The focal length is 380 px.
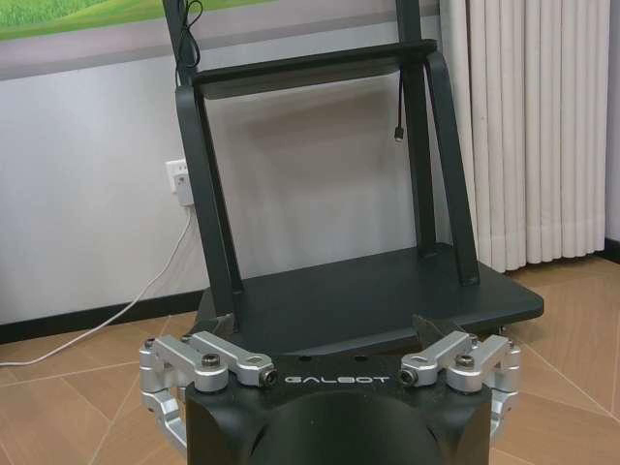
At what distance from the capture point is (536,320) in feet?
2.65

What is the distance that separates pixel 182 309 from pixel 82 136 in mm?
542

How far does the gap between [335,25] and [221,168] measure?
1.550 feet

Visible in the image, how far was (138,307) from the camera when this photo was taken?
1105 mm

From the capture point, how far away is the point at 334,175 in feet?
3.48

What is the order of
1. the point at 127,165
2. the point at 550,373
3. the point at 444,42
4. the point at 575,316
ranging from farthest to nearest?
the point at 127,165 → the point at 444,42 → the point at 575,316 → the point at 550,373

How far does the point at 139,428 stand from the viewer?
67.6cm

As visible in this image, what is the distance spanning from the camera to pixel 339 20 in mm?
962

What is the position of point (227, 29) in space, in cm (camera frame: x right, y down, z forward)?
(-19.5, -51.9, 94.6)

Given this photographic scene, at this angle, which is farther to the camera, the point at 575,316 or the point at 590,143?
the point at 590,143

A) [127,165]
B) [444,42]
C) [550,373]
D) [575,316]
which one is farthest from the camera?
[127,165]

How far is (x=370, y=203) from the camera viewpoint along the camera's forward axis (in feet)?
3.58

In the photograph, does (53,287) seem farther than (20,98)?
Yes

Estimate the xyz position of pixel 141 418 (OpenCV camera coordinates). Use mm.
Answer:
(-303, 339, 702)

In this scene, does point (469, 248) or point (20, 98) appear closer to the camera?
point (469, 248)

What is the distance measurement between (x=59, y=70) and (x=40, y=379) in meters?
0.75

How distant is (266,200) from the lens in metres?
1.06

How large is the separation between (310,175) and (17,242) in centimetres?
82.6

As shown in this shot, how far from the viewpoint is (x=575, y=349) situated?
70.1 cm

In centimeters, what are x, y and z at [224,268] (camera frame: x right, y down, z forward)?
(-16.2, 6.6, 76.5)

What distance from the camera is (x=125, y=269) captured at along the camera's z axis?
1.08 meters

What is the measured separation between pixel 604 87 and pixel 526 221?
360 millimetres

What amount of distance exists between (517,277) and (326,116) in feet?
2.19
